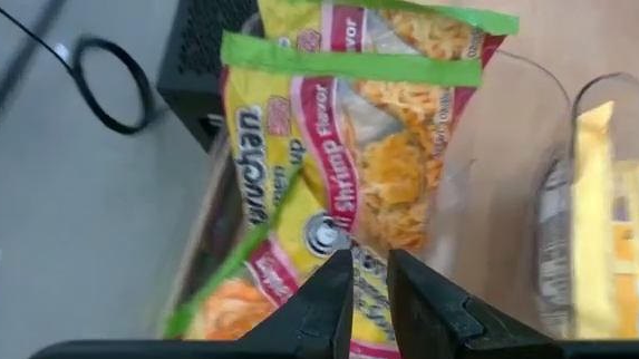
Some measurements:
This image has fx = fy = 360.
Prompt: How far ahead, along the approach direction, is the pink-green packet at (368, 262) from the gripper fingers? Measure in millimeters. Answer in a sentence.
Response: Measured along the approach axis, the fingertips are short of the pink-green packet at (368, 262) by 70 millimeters.

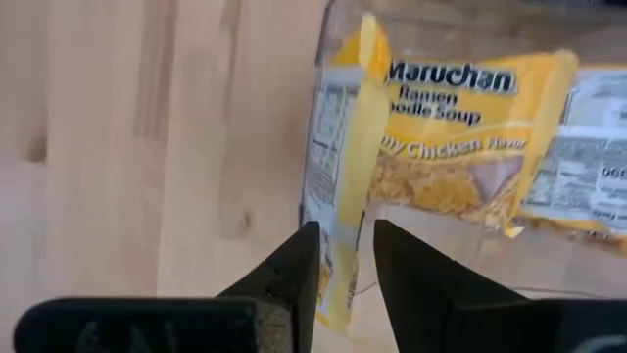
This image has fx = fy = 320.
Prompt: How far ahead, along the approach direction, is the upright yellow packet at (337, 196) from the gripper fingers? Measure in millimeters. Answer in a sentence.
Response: Measured along the approach axis, the fingertips are short of the upright yellow packet at (337, 196) by 10 millimeters.

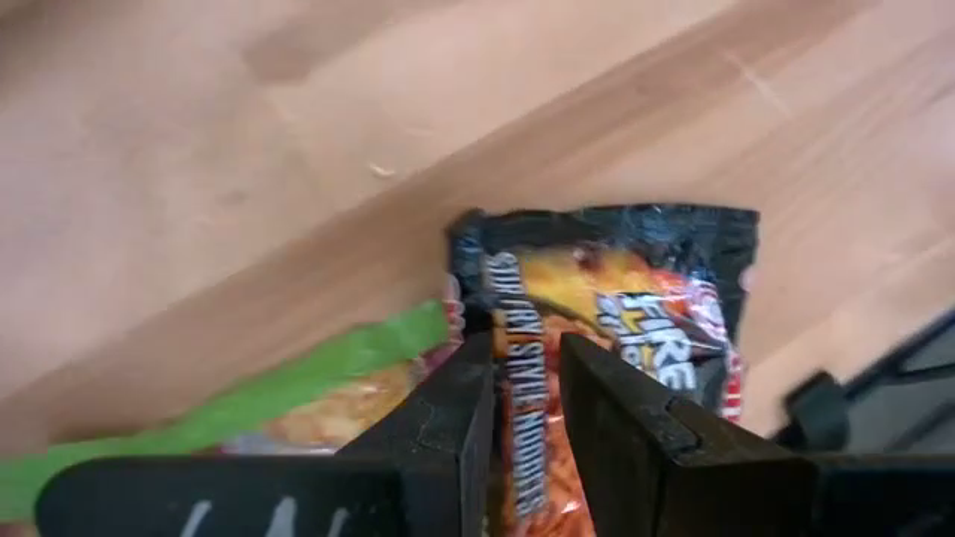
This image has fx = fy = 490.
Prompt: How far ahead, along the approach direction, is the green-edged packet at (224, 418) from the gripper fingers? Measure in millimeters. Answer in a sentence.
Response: Measured along the approach axis, the fingertips are short of the green-edged packet at (224, 418) by 17 millimeters.

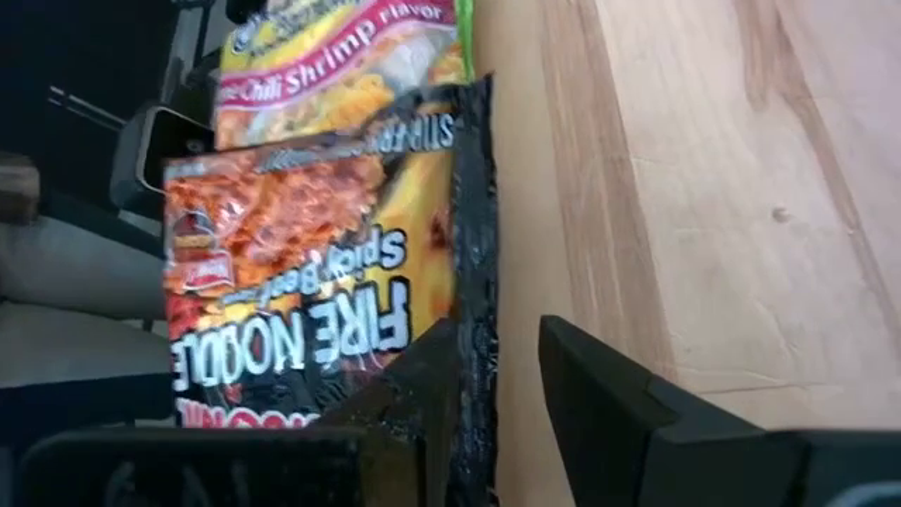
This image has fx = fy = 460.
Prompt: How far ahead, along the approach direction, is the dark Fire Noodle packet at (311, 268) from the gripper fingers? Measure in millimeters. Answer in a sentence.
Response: Measured along the approach axis, the fingertips are short of the dark Fire Noodle packet at (311, 268) by 30 millimeters.

